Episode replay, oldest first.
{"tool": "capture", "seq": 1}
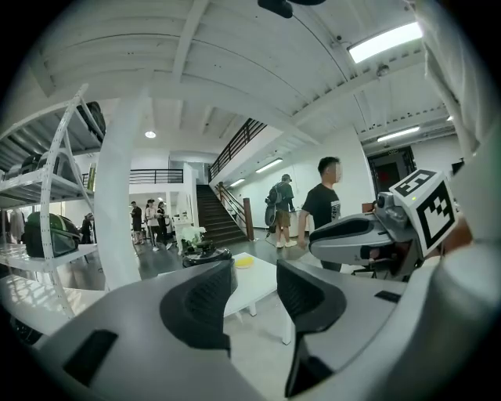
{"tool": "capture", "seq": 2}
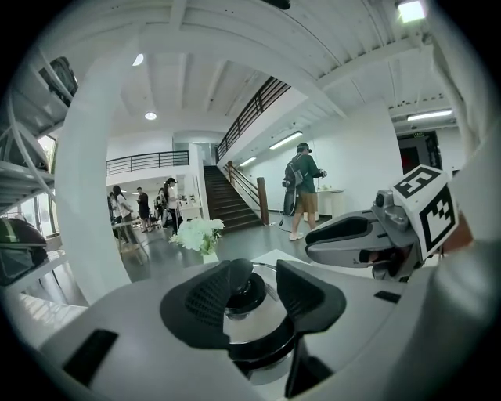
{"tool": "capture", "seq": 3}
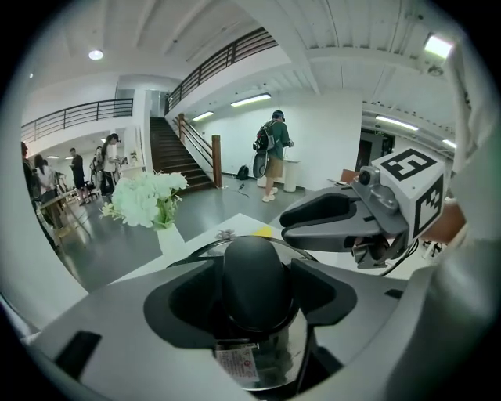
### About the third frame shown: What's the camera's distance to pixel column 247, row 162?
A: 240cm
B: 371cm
B

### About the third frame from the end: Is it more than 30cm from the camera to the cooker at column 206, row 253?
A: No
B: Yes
B

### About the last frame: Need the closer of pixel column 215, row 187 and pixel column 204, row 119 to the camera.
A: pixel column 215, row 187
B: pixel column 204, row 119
A

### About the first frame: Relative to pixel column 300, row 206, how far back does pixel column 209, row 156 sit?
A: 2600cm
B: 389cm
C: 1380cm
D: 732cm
B

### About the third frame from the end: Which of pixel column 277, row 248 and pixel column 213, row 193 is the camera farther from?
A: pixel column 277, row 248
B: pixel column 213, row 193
B

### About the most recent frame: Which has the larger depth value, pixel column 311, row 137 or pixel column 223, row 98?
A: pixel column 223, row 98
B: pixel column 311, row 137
A

